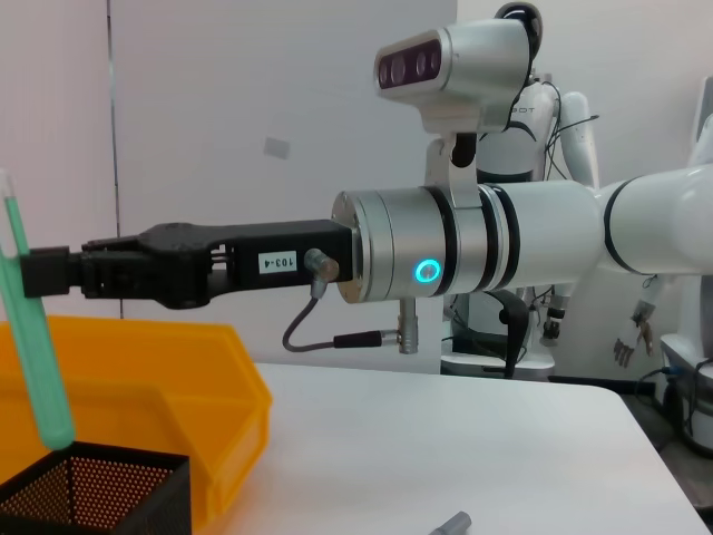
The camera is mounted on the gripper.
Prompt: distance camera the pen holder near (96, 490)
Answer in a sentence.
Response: From the viewpoint of this photo, the pen holder near (96, 490) is 14.3 inches away.

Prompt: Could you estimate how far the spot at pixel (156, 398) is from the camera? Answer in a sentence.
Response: Seen from the camera, the spot at pixel (156, 398) lies at a depth of 16.4 inches.

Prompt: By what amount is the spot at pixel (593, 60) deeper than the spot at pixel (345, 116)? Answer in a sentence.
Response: Measured from the camera, the spot at pixel (593, 60) sits behind the spot at pixel (345, 116) by 69.6 inches.

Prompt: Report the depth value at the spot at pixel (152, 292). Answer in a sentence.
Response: The distance between the camera and the spot at pixel (152, 292) comes out to 13.6 inches.

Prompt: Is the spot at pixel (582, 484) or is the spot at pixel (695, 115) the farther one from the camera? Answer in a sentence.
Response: Comparing how far the spot at pixel (582, 484) and the spot at pixel (695, 115) are from the camera, the farther is the spot at pixel (695, 115).

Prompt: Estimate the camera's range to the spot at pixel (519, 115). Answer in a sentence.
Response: In this image, the depth of the spot at pixel (519, 115) is roughly 84.8 inches.

